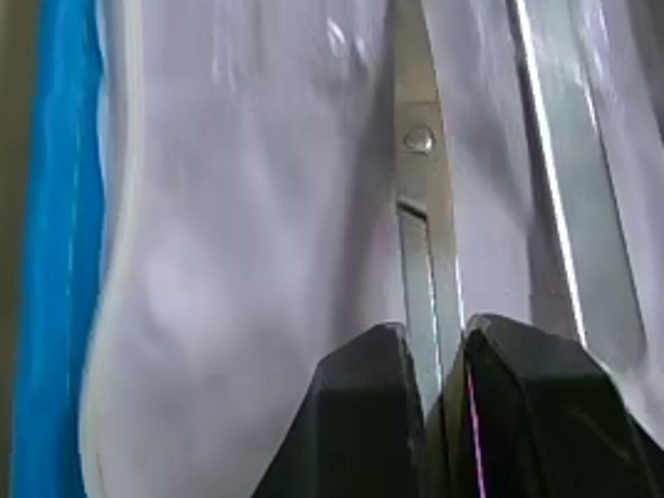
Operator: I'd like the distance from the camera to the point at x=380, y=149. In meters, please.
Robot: Approx. 0.137m
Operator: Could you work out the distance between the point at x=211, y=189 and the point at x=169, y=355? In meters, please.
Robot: Approx. 0.024m
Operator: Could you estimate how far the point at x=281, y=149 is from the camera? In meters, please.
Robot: Approx. 0.138m
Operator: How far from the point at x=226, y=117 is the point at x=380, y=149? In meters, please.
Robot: Approx. 0.022m
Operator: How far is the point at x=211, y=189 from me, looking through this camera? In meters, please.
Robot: Approx. 0.137m
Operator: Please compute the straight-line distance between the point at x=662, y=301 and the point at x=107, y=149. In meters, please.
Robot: Approx. 0.081m
